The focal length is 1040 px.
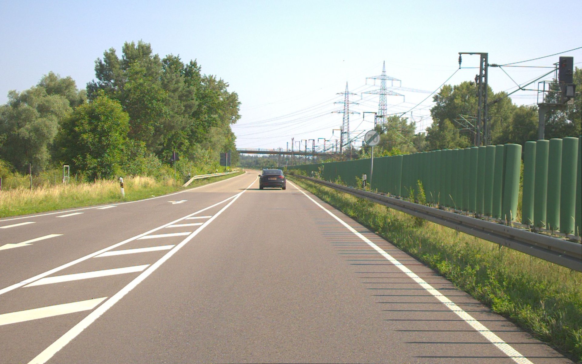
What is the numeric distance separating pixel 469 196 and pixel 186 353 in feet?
41.3

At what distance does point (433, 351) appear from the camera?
8.60 m

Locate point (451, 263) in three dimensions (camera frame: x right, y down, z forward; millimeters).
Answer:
(2366, 1238, 15157)

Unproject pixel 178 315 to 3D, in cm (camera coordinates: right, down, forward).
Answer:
(-112, 138, 1054)

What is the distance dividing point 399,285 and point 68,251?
711 cm

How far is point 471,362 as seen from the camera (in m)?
8.19

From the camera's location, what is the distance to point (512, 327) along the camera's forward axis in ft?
32.4

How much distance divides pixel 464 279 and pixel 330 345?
530 centimetres

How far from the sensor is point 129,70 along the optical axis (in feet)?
251

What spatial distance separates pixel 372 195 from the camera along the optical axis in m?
38.1

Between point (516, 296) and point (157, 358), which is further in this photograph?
point (516, 296)

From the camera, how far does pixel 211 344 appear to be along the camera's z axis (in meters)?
8.89

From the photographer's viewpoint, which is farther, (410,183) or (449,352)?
(410,183)

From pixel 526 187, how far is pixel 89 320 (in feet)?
27.2

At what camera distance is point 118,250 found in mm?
18655

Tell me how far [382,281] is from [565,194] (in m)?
2.64

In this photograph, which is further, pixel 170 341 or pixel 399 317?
pixel 399 317

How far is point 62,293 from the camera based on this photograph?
40.1ft

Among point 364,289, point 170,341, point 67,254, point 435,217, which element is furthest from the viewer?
point 435,217

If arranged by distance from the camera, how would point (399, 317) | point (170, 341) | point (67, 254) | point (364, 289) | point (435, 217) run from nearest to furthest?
point (170, 341) < point (399, 317) < point (364, 289) < point (67, 254) < point (435, 217)

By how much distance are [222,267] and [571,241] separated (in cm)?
562

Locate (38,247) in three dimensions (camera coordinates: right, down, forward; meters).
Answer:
(-4.53, 1.24, 18.74)

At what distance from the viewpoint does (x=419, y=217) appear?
25775 millimetres
